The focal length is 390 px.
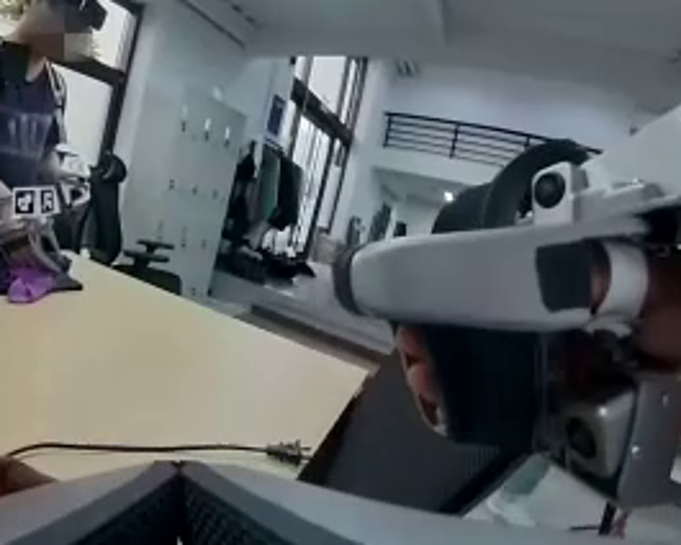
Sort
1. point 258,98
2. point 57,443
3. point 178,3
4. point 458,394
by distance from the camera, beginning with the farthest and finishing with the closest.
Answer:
1. point 258,98
2. point 178,3
3. point 57,443
4. point 458,394

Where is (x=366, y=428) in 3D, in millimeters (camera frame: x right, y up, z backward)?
(45, -217, -553)

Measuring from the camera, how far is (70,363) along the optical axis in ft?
1.456

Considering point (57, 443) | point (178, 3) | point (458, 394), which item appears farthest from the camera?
point (178, 3)

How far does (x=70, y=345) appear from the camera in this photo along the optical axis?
1.618 feet

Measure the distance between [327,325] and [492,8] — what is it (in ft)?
9.419

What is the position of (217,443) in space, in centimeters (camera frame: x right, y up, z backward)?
(-13.2, -20.4, -42.0)

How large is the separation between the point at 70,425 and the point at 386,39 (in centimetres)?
391.1

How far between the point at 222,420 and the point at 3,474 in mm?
317

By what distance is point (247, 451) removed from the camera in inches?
16.90

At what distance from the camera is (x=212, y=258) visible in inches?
137.98

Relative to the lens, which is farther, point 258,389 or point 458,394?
point 258,389

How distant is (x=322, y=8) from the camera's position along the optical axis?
322.5 centimetres

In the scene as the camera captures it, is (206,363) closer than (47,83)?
Yes

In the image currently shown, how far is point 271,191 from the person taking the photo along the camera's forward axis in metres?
4.183

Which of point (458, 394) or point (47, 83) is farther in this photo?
point (47, 83)

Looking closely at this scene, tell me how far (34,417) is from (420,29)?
3931 millimetres

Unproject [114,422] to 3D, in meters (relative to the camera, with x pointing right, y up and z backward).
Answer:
(-0.244, -0.179, -0.372)

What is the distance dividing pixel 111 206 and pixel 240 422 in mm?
1959

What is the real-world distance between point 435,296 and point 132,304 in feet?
2.645

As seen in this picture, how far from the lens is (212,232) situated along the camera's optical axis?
11.122 feet

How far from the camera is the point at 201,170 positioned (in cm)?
299.9

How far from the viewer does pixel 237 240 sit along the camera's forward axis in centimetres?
417.4
